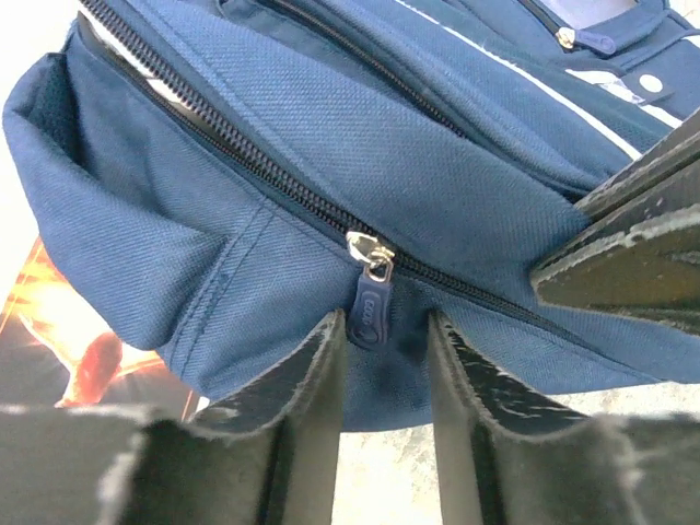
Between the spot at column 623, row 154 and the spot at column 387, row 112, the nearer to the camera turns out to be the spot at column 387, row 112.
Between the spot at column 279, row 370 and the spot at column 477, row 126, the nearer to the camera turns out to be the spot at column 279, row 370.
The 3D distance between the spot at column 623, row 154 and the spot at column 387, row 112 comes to 7.8 cm.
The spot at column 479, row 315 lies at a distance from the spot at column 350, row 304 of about 3.9 cm.
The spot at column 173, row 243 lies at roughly 13.3 cm from the camera.
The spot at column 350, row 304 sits 14.1 cm from the camera.
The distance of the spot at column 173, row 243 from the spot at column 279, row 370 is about 5.5 cm.
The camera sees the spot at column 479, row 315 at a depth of 14.1 cm.
